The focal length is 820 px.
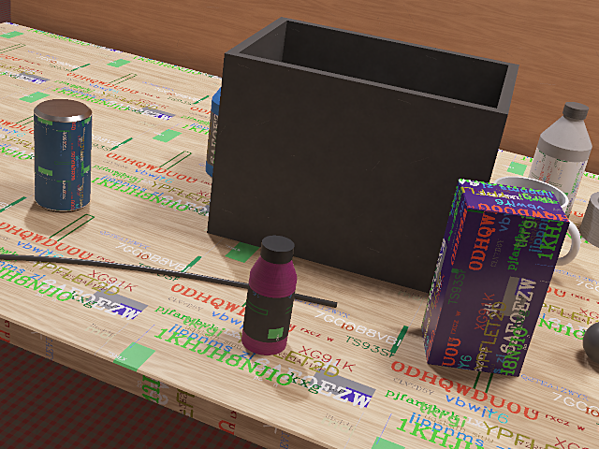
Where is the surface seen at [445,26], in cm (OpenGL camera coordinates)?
(23.5, 32.0, -134.0)

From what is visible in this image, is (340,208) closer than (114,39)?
Yes

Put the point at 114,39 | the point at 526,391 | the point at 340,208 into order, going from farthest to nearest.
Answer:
1. the point at 114,39
2. the point at 340,208
3. the point at 526,391

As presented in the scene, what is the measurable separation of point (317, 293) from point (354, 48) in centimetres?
32.7

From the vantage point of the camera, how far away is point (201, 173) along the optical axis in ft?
3.674

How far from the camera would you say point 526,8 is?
4.212ft

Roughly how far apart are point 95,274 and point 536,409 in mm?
459

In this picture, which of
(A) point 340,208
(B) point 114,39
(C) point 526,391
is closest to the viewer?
(C) point 526,391

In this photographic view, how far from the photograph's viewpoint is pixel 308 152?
2.933ft

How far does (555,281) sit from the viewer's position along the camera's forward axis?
98.9cm

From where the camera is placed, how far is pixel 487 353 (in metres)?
0.795

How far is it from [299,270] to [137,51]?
81.6 centimetres

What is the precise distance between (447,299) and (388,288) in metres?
0.156

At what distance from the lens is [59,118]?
91.2 cm

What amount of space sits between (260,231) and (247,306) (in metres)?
0.195

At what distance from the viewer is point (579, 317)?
0.923 meters

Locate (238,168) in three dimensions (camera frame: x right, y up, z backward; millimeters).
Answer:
(-69, 63, -927)

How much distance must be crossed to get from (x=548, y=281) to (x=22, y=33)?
1199 mm

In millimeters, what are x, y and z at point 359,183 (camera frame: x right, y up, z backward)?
(65, 44, -892)

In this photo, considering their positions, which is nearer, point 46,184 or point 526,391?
point 526,391

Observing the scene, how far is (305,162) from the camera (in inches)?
35.41

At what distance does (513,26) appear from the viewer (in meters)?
1.301
